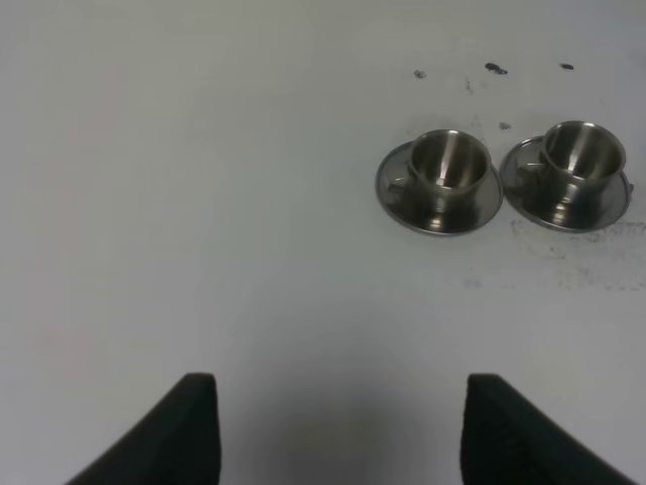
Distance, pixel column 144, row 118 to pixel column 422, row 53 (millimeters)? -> About 254 mm
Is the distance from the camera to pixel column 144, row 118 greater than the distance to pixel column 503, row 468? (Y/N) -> Y
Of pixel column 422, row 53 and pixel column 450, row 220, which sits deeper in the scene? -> Pixel column 422, row 53
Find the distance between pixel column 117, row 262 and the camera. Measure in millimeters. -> About 422 mm
